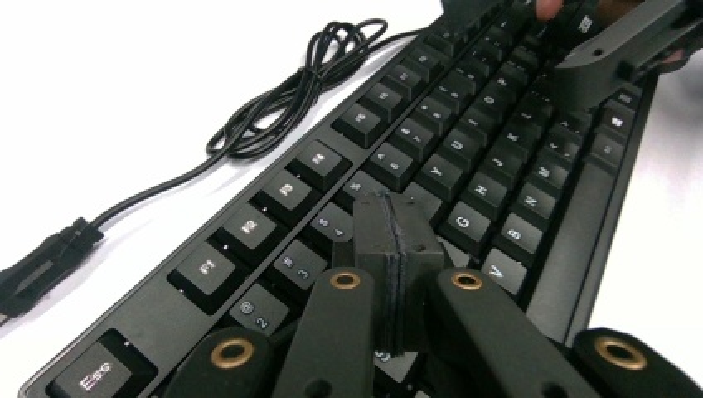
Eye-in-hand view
Query: Farther one, point [188, 181] or point [562, 106]?
Result: point [188, 181]
Query: Can you tell if point [388, 110] is closer to the camera than point [531, 277]?
Result: no
Query: the depth at point [302, 269]? Measure in inches. Digits only.
Result: 4.6
Query: Distance from camera to point [317, 305]: does it exceed 4 inches?
Result: no
Query: What's the camera's distance to point [266, 110]? Measure in inches. Digits only.
Result: 6.9
